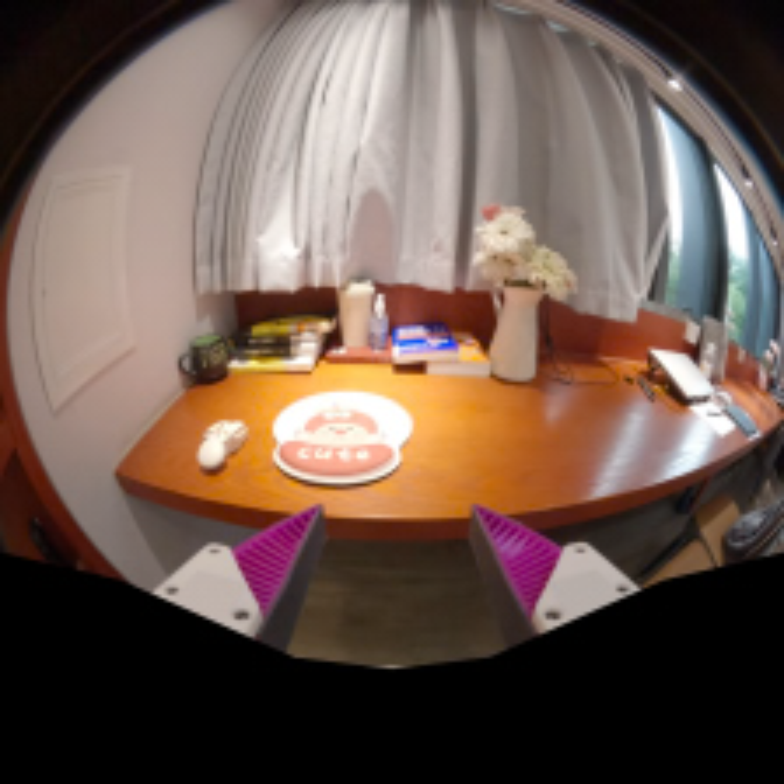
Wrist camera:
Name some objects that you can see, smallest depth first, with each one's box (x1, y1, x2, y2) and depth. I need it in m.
1. white computer mouse: [196, 438, 228, 472], 0.377 m
2. white cartoon placemat: [273, 392, 413, 486], 0.467 m
3. white flower: [472, 206, 578, 301], 0.499 m
4. dark green mug: [178, 332, 231, 382], 0.585 m
5. white flower vase: [490, 287, 542, 382], 0.644 m
6. beige cup: [340, 280, 374, 346], 0.690 m
7. clear pump bottle: [368, 294, 388, 350], 0.710 m
8. blue book: [392, 322, 458, 364], 0.727 m

